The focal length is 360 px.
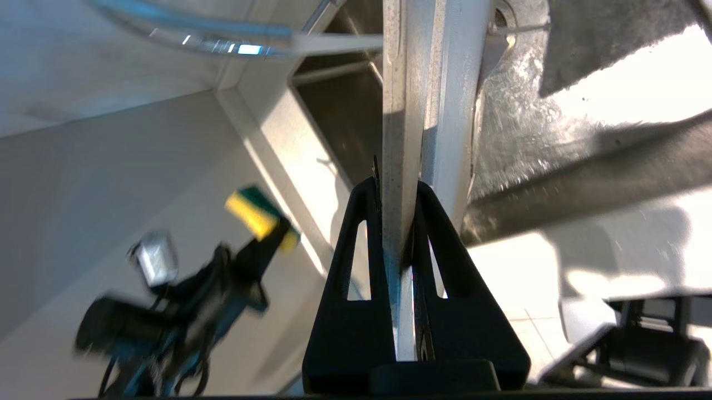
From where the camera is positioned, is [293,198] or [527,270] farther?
[293,198]

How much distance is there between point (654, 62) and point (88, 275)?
3.020 feet

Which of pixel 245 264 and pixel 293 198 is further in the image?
pixel 293 198

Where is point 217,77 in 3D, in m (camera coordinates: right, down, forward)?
(-0.283, -0.249, 0.718)

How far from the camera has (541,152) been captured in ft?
2.029

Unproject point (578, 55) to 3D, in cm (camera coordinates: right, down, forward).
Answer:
(33.9, -22.1, 53.9)

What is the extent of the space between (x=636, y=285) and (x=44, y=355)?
0.790 meters

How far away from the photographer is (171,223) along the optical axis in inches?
28.49

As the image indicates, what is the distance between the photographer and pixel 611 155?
537 mm

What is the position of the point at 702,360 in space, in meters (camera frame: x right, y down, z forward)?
(0.676, 0.315, 0.686)

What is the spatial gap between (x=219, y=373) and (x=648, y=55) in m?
0.865

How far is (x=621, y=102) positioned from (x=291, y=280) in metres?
0.706

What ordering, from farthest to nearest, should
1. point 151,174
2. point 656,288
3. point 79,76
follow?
1. point 151,174
2. point 79,76
3. point 656,288

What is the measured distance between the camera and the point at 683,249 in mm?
345

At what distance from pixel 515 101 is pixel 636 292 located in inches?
14.59

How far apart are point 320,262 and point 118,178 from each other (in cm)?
46.2

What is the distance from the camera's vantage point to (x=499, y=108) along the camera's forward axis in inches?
25.61

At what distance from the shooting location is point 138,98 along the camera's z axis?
64.7 cm

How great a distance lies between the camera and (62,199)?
0.603m

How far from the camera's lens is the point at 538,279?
0.455 metres

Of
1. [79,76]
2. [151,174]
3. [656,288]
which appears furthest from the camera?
[151,174]

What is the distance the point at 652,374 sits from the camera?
2.103 feet

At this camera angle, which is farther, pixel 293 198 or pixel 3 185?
pixel 293 198
